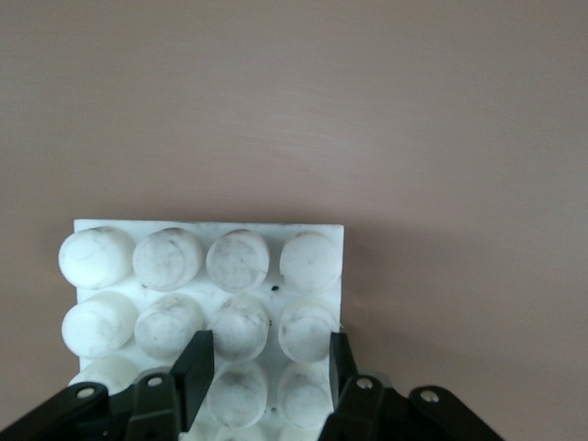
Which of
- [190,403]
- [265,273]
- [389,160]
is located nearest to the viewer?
[190,403]

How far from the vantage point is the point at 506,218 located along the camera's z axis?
170 millimetres

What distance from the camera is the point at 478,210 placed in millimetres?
170

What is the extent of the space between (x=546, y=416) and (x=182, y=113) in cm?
23.5

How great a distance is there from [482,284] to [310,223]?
0.089 meters

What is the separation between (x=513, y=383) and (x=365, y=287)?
0.090 meters

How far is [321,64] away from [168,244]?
106 mm

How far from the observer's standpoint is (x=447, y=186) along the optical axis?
0.169m

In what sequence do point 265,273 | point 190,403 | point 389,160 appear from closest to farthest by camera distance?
point 190,403 → point 265,273 → point 389,160

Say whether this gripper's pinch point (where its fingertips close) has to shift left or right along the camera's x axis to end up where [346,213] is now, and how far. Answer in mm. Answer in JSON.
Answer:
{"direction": "right", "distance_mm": 35}

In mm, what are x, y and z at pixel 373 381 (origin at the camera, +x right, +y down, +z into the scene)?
(25, 52, 116)

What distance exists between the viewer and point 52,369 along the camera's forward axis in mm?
177

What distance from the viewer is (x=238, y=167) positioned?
16.9cm

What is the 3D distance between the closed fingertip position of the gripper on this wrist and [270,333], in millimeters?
10

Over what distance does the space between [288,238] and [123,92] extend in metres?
0.104

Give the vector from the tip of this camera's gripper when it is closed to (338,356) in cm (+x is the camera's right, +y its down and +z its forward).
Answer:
(2.7, -0.9, -3.0)

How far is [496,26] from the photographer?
16.2 cm

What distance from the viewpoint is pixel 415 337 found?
0.176 metres

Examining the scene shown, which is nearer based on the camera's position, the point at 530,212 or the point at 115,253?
the point at 115,253

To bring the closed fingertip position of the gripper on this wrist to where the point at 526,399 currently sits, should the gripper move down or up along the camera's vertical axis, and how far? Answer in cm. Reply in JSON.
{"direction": "down", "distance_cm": 3.0}

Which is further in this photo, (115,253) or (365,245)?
(365,245)

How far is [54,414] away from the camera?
0.099 meters

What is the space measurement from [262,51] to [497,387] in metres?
0.200

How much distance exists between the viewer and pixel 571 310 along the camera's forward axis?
0.569 feet

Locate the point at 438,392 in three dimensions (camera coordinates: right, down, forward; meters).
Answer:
(0.043, 0.052, 0.106)

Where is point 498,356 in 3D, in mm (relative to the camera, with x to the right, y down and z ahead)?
(101, 67, 176)

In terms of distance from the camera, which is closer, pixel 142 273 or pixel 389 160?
pixel 142 273
